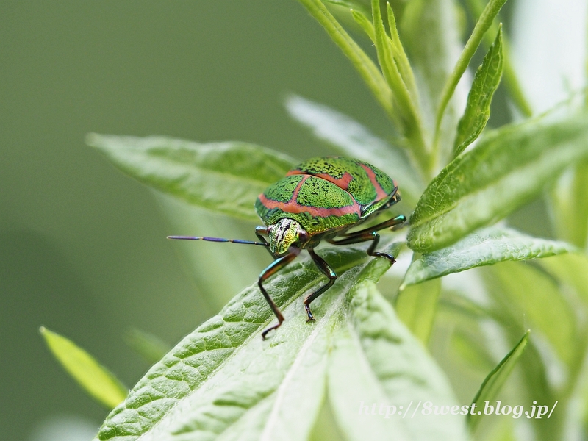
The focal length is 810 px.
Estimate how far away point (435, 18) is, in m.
0.083
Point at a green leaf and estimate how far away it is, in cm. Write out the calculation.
Position in the image: (198, 170)
Opposite edges: (86, 142), (283, 176)
Size in the image = sqrt((283 - 86)^2 + (176 - 142)^2) = 200 px
Real size ≈ 2.1 cm
Distance from the camera = focal length * real size / size in the image = 810 * 2.1 / 200 = 8.5 cm
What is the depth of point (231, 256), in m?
0.105
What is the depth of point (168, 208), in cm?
11.0
